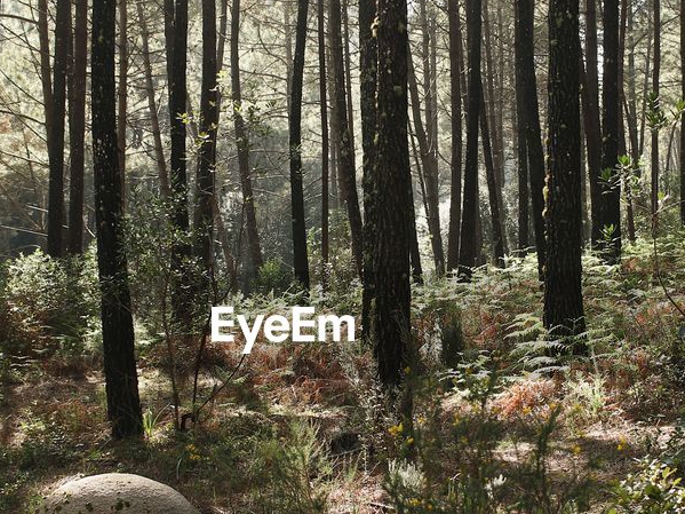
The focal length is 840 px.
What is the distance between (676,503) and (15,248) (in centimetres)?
3905

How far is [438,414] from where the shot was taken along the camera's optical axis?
3926mm

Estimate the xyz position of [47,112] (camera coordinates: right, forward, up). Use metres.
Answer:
(-6.16, 18.30, 2.98)

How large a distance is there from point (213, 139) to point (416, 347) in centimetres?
455

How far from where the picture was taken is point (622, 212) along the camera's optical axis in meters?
24.8

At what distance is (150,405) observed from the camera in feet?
34.0

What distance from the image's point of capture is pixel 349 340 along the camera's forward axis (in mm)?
11764

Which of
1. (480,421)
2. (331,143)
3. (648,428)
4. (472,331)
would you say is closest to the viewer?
(480,421)

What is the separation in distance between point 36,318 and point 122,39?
8.09m

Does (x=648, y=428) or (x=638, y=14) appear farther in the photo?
(x=638, y=14)

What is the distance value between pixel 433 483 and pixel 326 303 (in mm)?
10903

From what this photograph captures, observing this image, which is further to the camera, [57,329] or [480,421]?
[57,329]

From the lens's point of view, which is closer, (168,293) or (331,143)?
(168,293)

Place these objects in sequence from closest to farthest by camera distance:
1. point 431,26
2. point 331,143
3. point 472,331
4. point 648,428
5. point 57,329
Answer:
point 648,428, point 472,331, point 57,329, point 431,26, point 331,143

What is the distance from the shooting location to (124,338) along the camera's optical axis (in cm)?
887

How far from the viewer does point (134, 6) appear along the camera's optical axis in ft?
88.0

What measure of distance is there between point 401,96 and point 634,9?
75.6 ft

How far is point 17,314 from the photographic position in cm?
1440

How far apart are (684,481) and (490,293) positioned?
8.91m

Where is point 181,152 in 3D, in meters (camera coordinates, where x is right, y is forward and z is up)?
(-2.42, 13.05, 1.55)

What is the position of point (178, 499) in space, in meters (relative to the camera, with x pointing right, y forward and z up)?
(-1.16, 5.91, -1.73)

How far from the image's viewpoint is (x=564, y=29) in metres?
8.53

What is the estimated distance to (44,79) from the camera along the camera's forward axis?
19.2m
